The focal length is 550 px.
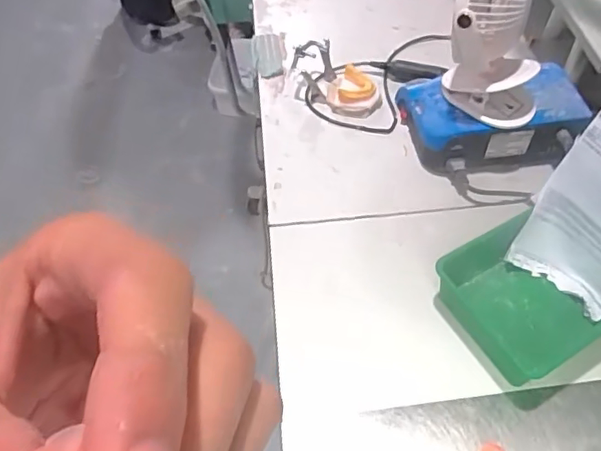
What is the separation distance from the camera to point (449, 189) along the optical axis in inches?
27.88

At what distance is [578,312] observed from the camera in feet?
1.937

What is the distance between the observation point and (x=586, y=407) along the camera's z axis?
0.539 meters

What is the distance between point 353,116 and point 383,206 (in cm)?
16.8

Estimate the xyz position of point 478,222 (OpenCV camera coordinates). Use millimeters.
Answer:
(226, -4, 677)

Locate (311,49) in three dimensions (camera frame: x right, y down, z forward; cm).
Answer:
(1.8, -25.7, 80.1)

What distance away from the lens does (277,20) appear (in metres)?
0.971

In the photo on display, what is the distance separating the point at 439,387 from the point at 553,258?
0.685 ft

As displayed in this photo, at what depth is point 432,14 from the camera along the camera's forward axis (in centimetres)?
92.8

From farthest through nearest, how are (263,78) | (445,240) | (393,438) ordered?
(263,78), (445,240), (393,438)

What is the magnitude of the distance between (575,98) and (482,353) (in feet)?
1.218

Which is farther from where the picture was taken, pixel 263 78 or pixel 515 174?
pixel 263 78

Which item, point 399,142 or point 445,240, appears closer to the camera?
point 445,240

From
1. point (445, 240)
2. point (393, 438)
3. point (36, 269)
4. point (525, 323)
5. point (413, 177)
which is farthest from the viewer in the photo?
point (413, 177)

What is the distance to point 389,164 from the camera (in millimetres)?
738

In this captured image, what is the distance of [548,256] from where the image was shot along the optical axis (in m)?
0.619

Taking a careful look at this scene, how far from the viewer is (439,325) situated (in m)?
0.599

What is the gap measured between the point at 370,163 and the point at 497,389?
1.088 feet

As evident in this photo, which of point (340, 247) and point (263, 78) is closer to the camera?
point (340, 247)

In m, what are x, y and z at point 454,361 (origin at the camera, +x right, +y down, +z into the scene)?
(0.165, 0.145, 0.572)

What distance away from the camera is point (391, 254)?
25.70 inches

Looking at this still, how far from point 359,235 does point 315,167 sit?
120 millimetres

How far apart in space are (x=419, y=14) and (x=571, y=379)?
661 millimetres
